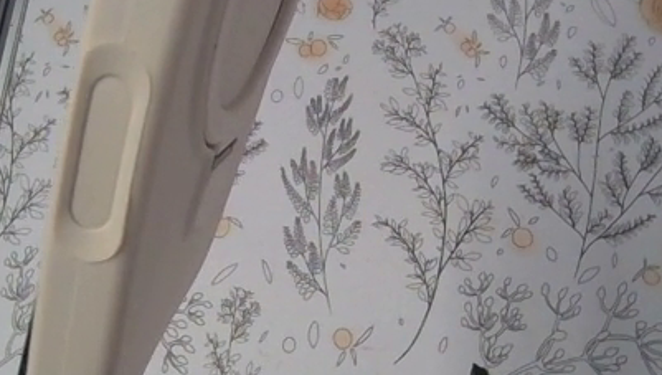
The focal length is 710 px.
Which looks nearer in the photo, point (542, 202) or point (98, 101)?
point (98, 101)

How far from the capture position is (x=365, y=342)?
0.989 ft

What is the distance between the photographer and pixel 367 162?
32.7 centimetres

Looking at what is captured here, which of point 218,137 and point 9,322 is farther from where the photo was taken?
point 9,322

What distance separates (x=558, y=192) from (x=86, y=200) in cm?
27.1

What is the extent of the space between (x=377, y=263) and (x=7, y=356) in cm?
16.6

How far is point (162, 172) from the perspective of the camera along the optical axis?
86 mm

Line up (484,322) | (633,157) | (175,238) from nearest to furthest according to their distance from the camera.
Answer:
(175,238) → (484,322) → (633,157)

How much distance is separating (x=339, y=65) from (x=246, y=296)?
119 millimetres

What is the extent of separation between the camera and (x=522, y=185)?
0.322m

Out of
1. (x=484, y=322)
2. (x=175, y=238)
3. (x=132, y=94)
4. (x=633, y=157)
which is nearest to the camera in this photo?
(x=132, y=94)

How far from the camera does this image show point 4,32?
35.3 cm

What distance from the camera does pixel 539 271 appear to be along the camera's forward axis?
0.310 m

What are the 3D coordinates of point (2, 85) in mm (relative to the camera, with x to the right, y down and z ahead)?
(-165, -51, 344)

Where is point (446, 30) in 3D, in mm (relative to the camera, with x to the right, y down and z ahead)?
(56, -76, 348)

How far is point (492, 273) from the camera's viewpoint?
0.310m

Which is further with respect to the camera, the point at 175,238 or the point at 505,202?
the point at 505,202

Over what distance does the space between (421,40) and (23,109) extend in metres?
0.198

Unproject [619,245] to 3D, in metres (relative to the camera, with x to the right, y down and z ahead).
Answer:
(0.124, 0.025, 0.313)

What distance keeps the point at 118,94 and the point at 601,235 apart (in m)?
0.276

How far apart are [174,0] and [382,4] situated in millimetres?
291

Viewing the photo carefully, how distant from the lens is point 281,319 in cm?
30.5

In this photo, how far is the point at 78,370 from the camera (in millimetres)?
91
